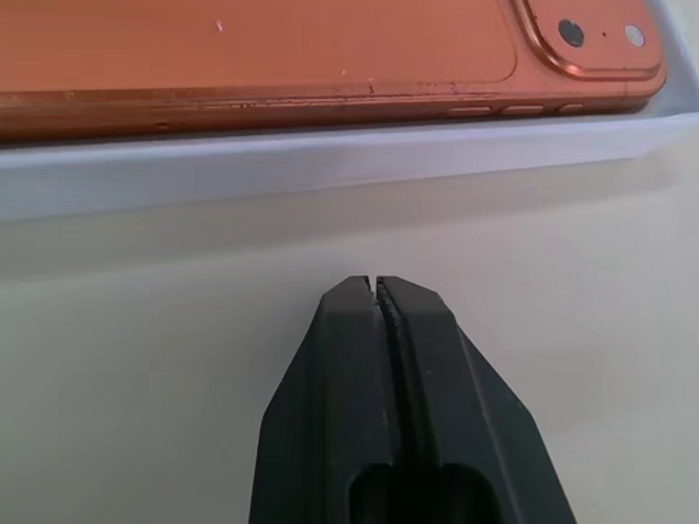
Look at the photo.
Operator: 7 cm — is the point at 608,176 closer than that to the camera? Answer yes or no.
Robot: No.
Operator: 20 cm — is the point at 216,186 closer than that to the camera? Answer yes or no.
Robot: Yes.
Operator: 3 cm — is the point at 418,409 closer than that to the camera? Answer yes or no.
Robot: No.
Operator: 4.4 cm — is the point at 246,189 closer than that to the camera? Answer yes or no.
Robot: No.
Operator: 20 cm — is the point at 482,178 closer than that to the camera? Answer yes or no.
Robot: Yes.
